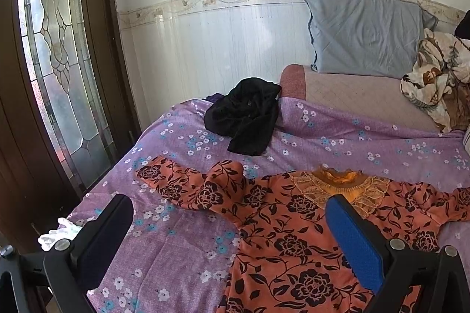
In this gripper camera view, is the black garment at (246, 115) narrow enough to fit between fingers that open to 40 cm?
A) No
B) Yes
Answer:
B
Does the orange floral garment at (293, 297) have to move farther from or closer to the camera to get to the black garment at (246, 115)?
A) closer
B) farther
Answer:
B
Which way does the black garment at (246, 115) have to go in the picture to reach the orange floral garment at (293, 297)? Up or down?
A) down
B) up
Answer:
A
